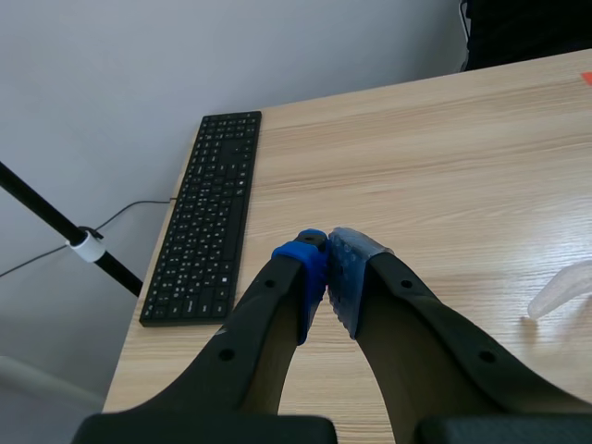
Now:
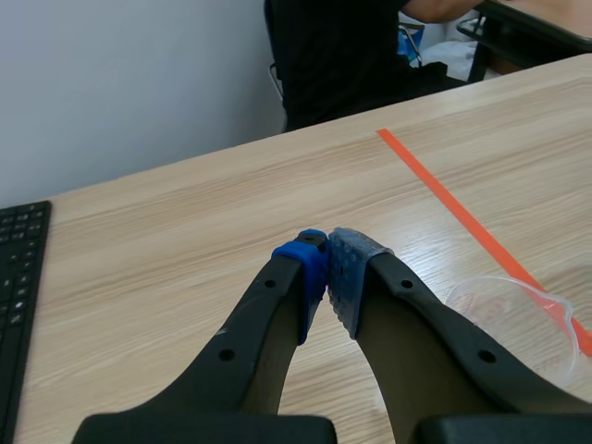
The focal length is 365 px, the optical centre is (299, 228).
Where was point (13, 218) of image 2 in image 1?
[235, 121]
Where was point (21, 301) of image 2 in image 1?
[243, 180]
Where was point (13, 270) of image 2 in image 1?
[236, 158]
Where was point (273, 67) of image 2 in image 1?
[464, 3]
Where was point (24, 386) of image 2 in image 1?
[245, 237]
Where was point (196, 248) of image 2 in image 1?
[377, 163]
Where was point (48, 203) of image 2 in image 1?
[260, 113]
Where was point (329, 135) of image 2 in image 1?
[522, 75]
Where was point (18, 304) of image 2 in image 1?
[241, 182]
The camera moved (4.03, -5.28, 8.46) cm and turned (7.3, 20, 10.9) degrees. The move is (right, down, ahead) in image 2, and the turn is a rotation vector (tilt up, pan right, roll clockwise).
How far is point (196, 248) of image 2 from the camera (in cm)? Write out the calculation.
Match in image 1: (377, 163)
Lens distortion: small
With the camera's turn undone = (377, 163) rotated by (-7.3, -20, -10.9) degrees = (239, 210)
Shift in x = 239 - 196 = 43 px
Pixels from centre = 239 - 299 = -60 px
Depth = (focal length × move right - pixels from centre × move ahead) / shift = (365 × 4.03 - (-60) × 8.46) / 43 = (1470.95 - (-507.6)) / 43 = 1978.55 / 43 = 46.0 cm
